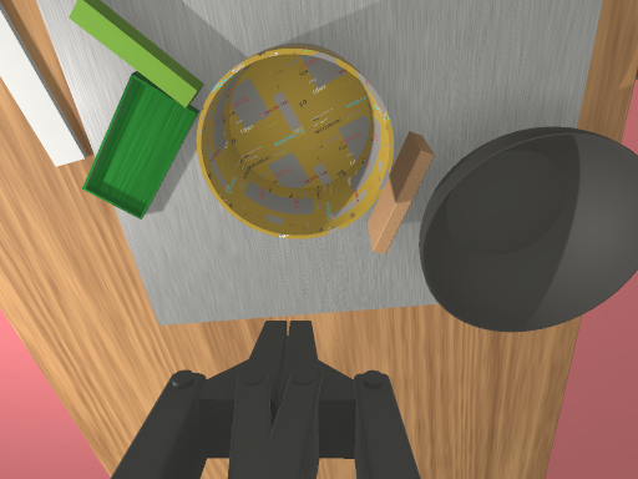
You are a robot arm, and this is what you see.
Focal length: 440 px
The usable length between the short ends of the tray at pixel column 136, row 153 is 4 inches.
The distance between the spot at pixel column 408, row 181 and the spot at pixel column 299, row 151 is 3 inches.
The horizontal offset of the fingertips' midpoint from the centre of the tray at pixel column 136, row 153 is 5 inches.
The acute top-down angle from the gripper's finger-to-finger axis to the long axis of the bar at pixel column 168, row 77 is 41°.
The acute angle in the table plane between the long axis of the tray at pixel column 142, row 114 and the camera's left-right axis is 56°.
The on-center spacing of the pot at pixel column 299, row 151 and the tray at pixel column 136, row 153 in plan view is 5 inches.
